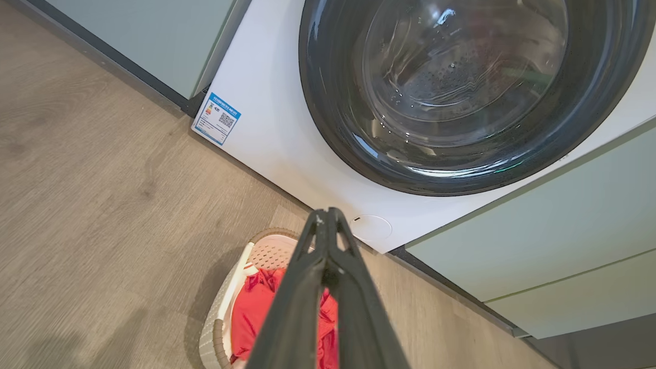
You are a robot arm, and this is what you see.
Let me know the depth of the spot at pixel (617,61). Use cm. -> 33.8
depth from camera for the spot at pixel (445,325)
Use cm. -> 86.4
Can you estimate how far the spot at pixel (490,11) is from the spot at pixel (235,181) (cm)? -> 57.3
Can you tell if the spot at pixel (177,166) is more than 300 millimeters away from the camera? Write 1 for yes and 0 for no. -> 1
